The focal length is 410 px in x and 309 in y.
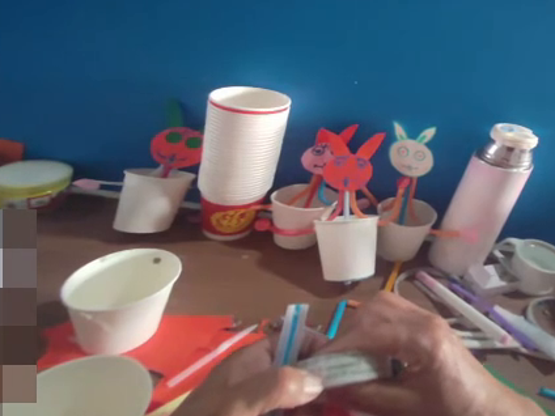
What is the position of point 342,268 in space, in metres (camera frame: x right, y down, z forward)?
(0.068, 0.080, 0.465)

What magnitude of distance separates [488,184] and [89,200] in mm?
439

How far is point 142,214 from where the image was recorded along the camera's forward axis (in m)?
0.514

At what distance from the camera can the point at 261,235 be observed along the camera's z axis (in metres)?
0.551

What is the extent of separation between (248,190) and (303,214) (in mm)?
68

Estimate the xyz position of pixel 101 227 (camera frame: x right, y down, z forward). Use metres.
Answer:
(-0.177, 0.016, 0.565)

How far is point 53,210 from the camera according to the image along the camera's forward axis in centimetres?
56.8

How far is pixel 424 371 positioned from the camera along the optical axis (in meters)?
0.266

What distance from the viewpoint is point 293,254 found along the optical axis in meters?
0.526

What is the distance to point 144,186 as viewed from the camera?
0.499 m

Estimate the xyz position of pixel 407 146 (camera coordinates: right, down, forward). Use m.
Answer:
(0.136, -0.080, 0.445)

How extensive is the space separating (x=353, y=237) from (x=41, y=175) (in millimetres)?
345

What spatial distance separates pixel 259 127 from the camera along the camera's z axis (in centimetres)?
42.0

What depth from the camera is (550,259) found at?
0.460 m

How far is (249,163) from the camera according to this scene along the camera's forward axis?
449mm

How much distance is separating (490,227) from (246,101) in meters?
0.308
